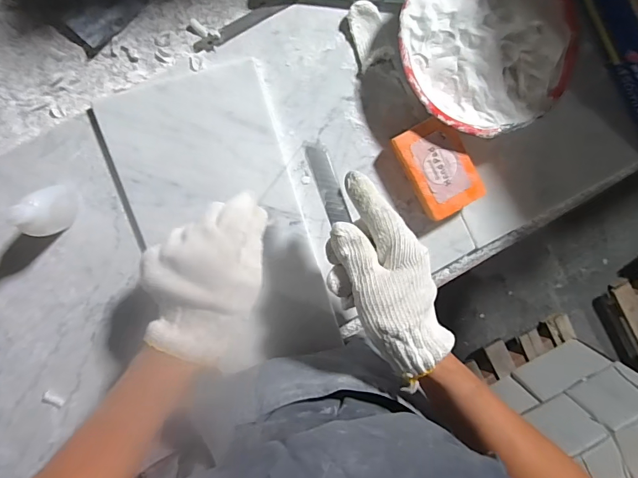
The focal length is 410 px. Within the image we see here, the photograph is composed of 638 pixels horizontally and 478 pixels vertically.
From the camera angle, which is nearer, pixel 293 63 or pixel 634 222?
pixel 293 63

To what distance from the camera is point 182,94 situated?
393mm

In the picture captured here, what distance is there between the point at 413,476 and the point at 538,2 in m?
0.395

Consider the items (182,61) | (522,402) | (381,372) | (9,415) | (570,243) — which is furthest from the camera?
(570,243)

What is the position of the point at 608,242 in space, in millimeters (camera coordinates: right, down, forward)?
(972, 13, 1331)

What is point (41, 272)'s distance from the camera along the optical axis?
415 mm

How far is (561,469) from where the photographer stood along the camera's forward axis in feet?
0.987

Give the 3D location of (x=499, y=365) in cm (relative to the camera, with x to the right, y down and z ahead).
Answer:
(56.5, 39.4, 127.0)

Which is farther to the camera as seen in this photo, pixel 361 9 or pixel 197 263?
pixel 361 9

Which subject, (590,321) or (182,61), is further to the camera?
(590,321)

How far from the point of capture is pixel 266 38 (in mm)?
395

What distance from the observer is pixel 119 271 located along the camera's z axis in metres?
0.418

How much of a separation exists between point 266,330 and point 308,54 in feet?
0.900

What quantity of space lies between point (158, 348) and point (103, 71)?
0.874ft

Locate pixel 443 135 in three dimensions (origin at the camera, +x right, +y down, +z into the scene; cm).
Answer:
(12.1, -10.0, 39.2)

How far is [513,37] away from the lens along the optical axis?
0.364 m

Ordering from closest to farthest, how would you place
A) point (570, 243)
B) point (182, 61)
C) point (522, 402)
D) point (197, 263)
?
point (197, 263)
point (182, 61)
point (522, 402)
point (570, 243)

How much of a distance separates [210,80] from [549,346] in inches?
50.29

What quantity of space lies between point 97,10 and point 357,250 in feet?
1.068

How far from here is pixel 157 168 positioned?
0.399 metres

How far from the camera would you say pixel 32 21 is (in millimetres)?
389

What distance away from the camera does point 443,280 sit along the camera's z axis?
0.459 meters
